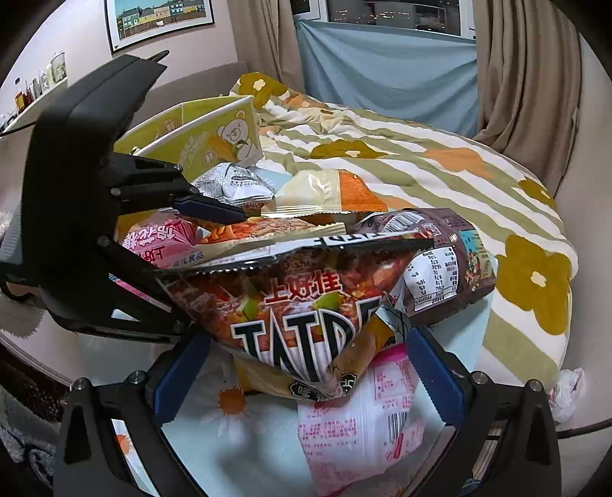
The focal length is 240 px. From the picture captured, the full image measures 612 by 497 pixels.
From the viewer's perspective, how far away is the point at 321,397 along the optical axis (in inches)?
4.17

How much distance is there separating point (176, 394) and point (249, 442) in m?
0.099

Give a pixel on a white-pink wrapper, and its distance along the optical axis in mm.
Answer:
(359, 416), 102 mm

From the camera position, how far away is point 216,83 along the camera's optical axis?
3.782 ft

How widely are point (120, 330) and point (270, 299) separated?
2.85 inches

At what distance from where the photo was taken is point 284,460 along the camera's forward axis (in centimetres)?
11.8

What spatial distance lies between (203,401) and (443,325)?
20.6cm

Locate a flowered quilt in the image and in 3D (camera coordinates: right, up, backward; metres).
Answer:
[420, 164], at (0.368, 0.313, -0.649)

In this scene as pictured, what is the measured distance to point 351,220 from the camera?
0.617ft

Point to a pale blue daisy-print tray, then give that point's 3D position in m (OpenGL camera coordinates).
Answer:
(237,455), at (-0.050, -0.140, -0.121)

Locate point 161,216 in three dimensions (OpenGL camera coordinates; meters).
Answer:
(-0.148, 0.046, -0.203)

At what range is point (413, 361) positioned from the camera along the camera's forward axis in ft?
0.330

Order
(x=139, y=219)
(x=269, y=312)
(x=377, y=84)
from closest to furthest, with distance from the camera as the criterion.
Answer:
(x=269, y=312) < (x=139, y=219) < (x=377, y=84)

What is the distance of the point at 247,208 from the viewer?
197mm

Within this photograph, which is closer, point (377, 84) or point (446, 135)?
point (446, 135)

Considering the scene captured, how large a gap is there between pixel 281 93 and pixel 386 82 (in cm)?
66.7

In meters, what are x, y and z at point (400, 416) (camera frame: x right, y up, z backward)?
(0.047, -0.079, -0.093)

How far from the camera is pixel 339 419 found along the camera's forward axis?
0.105 metres

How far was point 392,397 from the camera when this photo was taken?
10.5 cm

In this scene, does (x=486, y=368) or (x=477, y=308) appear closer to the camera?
(x=477, y=308)
